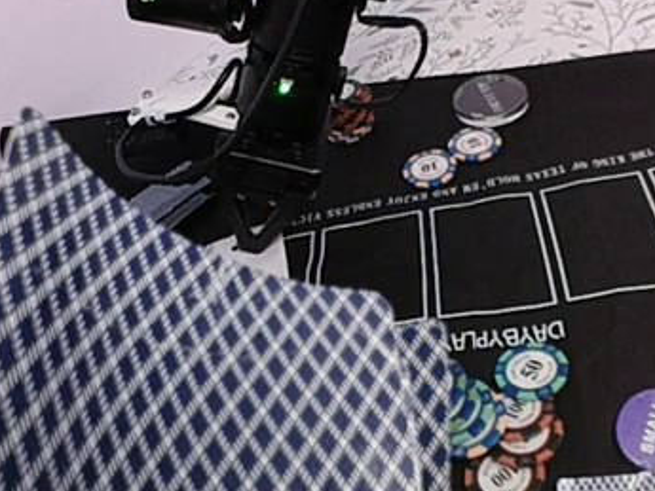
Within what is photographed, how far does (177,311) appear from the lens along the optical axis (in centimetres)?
7.4

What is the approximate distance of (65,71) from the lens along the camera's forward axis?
24.62 inches

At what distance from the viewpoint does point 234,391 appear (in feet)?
0.240

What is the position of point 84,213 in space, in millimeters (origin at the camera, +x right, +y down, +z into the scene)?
(-27, -4, 69)

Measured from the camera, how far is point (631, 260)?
35.5 centimetres

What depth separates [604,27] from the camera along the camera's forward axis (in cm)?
53.9

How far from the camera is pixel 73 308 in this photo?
6.3 cm

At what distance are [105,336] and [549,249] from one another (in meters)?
0.355

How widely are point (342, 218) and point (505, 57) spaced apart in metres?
0.226

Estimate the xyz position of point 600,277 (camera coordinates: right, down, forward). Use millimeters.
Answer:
(160, 17, 355)

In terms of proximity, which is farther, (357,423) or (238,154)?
(238,154)

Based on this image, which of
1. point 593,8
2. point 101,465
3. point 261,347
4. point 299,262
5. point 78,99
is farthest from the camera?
point 78,99

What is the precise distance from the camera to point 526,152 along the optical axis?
0.447 metres

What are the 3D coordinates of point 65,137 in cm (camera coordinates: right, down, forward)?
(-24.8, -10.7, 57.8)

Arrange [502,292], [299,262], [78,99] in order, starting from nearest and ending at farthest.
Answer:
[502,292] < [299,262] < [78,99]

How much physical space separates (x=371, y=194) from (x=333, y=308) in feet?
1.253

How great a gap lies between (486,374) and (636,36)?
0.366 metres

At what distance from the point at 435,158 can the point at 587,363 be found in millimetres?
203

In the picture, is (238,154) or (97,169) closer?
(238,154)

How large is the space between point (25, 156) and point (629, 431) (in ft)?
0.989

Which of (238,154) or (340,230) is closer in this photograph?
(238,154)

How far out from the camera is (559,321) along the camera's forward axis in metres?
0.344

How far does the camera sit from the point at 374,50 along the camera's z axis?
0.618 meters
